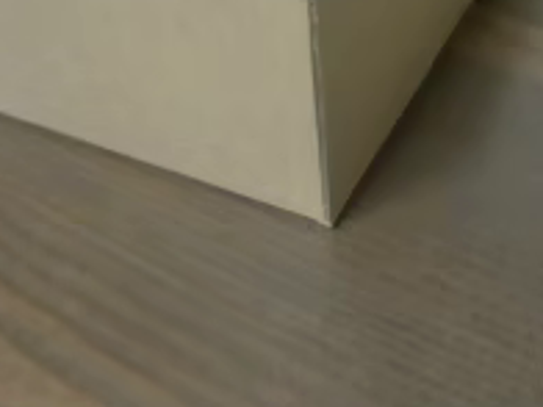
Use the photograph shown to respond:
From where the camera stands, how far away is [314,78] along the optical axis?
0.241 metres

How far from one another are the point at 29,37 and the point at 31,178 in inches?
1.87

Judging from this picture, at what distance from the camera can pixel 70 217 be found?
299 millimetres

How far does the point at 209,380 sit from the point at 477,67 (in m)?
0.156

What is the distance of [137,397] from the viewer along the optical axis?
0.253m

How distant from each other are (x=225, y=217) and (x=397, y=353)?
0.074 meters

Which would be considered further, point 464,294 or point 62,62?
point 62,62

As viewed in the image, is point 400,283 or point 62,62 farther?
point 62,62

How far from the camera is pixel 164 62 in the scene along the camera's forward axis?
26.7 centimetres

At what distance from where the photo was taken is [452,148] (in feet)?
0.993

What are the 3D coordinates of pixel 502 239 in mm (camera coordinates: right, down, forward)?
(73, 11, 274)

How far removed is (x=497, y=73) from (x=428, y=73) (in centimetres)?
2.6

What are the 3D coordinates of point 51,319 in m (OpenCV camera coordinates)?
(-0.061, 0.033, 0.273)

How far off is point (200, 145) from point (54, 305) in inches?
2.50

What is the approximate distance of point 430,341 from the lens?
25.4 cm

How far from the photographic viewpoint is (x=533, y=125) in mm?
306

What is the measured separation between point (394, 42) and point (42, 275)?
129mm

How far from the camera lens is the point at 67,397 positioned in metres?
0.256

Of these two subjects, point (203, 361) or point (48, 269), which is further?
point (48, 269)

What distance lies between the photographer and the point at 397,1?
27.6 centimetres

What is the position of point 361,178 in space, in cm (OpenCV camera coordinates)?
(3.1, -0.8, 29.7)
